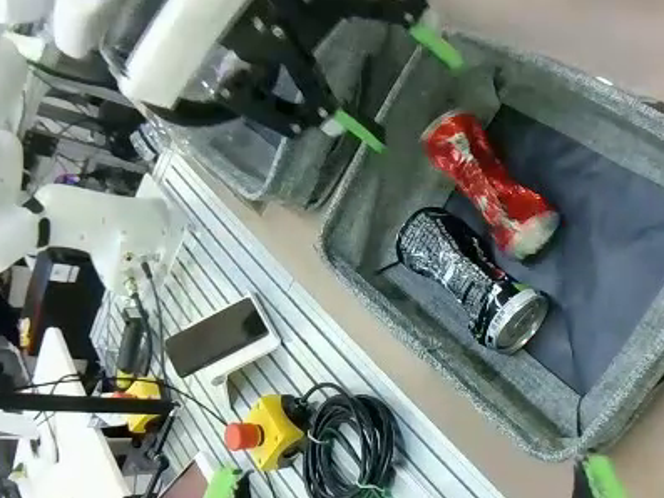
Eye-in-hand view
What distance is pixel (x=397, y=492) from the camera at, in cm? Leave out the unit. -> 67.2
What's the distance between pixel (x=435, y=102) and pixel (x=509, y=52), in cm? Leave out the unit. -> 10.2
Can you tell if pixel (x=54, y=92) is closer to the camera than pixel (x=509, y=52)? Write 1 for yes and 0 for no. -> 0
